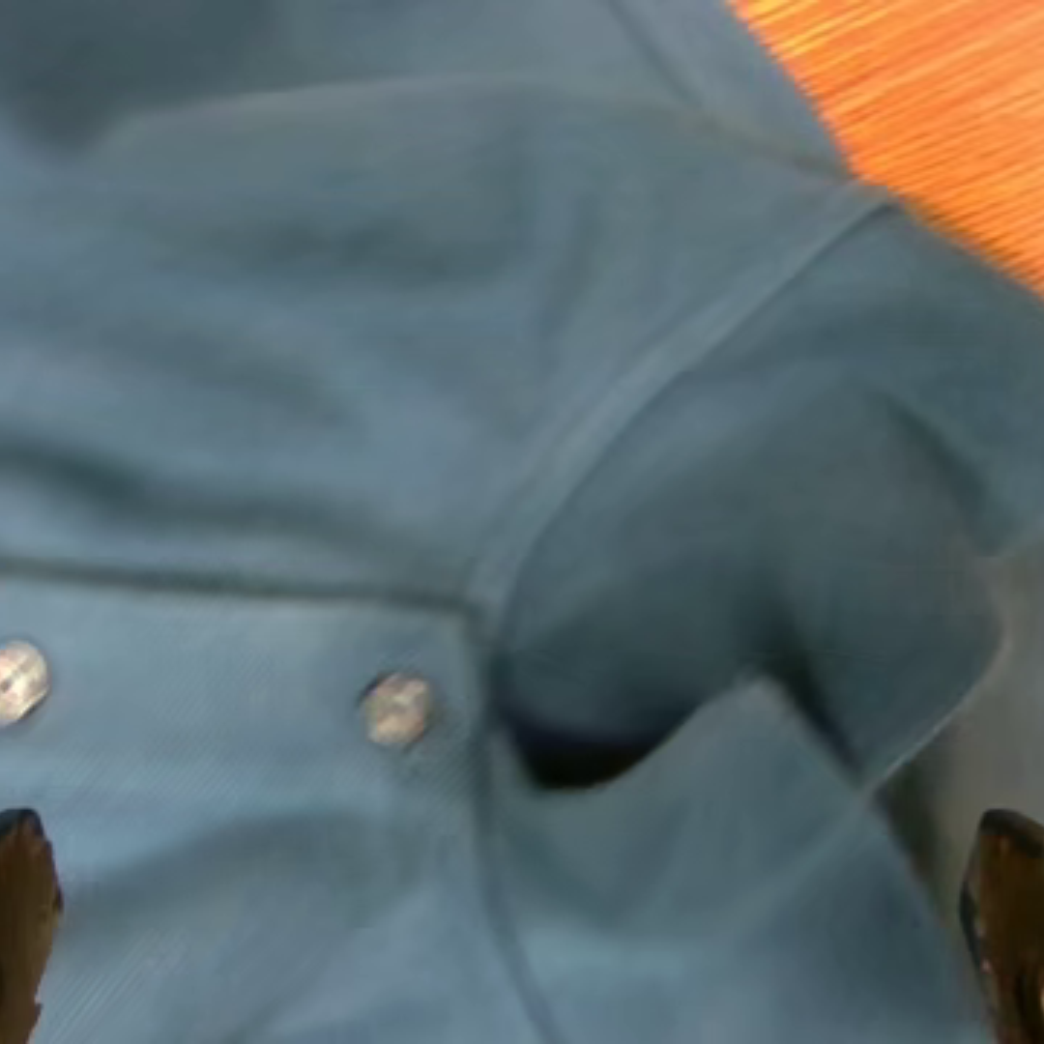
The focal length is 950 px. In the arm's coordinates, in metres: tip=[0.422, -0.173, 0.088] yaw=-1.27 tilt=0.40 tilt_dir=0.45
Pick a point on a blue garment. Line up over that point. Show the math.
Blue garment: at (279, 349)
Spot straight below the gripper: (544, 654)
Error right in the image ≈ -0.055 m
Error up in the image ≈ 0.064 m
Image right, in the arm's axes = (cos(yaw), sin(yaw)) = (cos(-1.27), sin(-1.27)) = (0.296, -0.955)
Image up, in the arm's axes = (-sin(yaw), cos(yaw)) = (0.955, 0.296)
Move = error right × image right + error up × image up = -0.055 × (0.296, -0.955) + 0.064 × (0.955, 0.296) = (0.045, 0.071) m
Target = tip + move = (0.422, -0.173) + (0.045, 0.071) = (0.467, -0.102) m
Distance to move = √(0.045² + 0.071²) = 0.084 m
Already lined up (within 0.02 m)? 0.084 ≥ 0.02, so no
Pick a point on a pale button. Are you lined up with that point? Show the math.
Pale button: at (395, 700)
Spot straight below the gripper: (544, 654)
Error right in the image ≈ -0.031 m
Error up in the image ≈ -0.009 m
Image right, in the arm's axes = (cos(yaw), sin(yaw)) = (cos(-1.27), sin(-1.27)) = (0.296, -0.955)
Image up, in the arm's axes = (-sin(yaw), cos(yaw)) = (0.955, 0.296)
Move = error right × image right + error up × image up = -0.031 × (0.296, -0.955) + (-0.009) × (0.955, 0.296) = (-0.018, 0.027) m
Target = tip + move = (0.422, -0.173) + (-0.018, 0.027) = (0.404, -0.146) m
Distance to move = √((-0.018)² + 0.027²) = 0.032 m
Lined up (within 0.02 m)? 0.032 ≥ 0.02, so no
